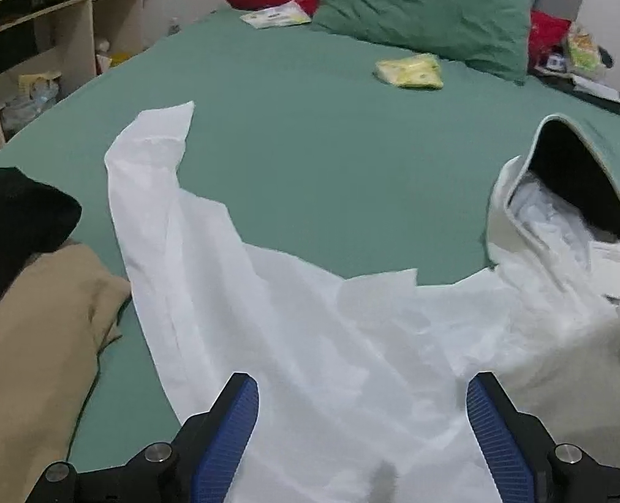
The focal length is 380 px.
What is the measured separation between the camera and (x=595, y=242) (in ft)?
1.035

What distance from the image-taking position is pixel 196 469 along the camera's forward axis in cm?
6.9

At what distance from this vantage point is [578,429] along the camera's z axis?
171 millimetres

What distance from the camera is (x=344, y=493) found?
0.496ft

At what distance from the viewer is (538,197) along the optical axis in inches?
14.61

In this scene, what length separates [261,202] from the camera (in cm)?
32.5

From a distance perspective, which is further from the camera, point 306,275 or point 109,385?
point 306,275

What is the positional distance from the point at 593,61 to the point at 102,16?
1.948 metres

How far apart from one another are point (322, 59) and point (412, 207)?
50.2 cm

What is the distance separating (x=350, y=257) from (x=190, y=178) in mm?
174

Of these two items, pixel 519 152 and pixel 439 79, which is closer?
pixel 519 152

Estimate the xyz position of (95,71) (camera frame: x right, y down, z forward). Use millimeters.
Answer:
(-897, -741, 1243)

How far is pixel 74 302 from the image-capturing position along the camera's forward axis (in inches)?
7.25

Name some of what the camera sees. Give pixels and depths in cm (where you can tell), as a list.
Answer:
- green pillow (428,9): 81.6 cm
- green bed (318,147): 40.7 cm
- open bag (581,183): 33.7 cm
- black cloth (0,226)
- tan cloth (0,385)
- small yellow packet (408,70): 61.2 cm

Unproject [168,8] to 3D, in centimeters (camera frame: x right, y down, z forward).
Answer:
(-70.9, -114.9, 143.8)

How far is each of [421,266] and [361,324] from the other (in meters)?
0.088

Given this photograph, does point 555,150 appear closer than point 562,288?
No

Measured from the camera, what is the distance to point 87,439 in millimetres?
164
